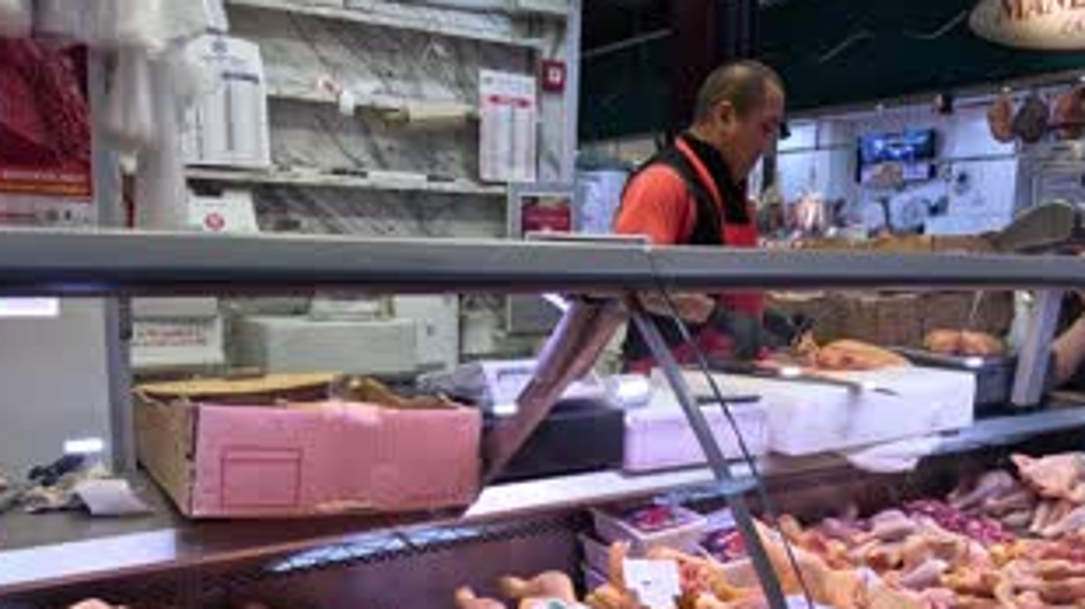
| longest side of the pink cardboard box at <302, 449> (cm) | 46 |
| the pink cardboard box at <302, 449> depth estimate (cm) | 150 |
